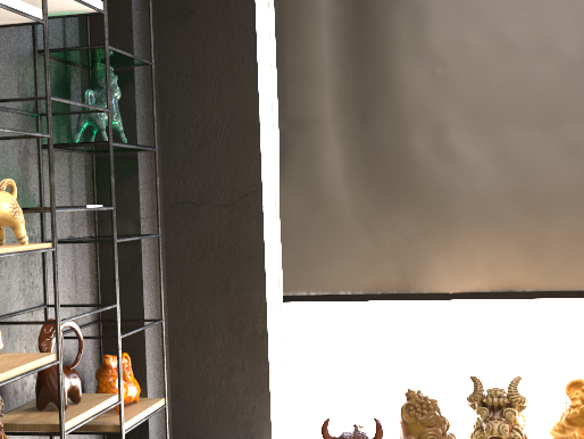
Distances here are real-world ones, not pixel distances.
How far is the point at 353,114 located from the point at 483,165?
56 cm

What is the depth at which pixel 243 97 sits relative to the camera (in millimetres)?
4194

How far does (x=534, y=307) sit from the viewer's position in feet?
14.0

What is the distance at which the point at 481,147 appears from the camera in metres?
4.01

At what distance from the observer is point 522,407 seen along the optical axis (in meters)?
3.43

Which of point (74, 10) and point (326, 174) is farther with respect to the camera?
point (326, 174)

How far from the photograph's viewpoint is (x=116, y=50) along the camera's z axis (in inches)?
139

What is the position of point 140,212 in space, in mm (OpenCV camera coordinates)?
(-605, -30, 3981)

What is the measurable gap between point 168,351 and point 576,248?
172 centimetres

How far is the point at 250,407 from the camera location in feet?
13.9

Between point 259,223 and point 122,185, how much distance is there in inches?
23.6

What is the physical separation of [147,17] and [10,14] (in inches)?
53.9

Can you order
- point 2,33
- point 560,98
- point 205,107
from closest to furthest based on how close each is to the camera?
point 2,33
point 560,98
point 205,107

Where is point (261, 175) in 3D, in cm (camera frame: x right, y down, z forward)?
(-13, -18, 419)

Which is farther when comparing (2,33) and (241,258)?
(241,258)

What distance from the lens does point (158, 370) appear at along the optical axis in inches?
163

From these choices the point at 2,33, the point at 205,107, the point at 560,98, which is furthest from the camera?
the point at 205,107

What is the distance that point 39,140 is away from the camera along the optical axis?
3.49 meters

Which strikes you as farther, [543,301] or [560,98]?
[543,301]

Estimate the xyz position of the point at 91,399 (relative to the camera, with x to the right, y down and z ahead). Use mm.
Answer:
(-678, 608, 3363)

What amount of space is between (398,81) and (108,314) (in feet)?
4.90

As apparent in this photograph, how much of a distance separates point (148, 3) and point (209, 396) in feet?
5.48

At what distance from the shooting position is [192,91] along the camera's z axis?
4.23m
